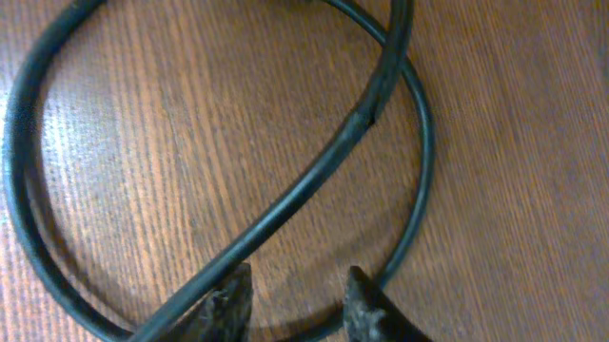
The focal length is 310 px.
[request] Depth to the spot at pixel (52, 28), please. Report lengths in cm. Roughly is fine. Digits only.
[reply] 11
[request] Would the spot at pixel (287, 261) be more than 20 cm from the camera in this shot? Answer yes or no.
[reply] no
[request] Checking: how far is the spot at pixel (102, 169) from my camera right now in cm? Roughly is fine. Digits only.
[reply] 11
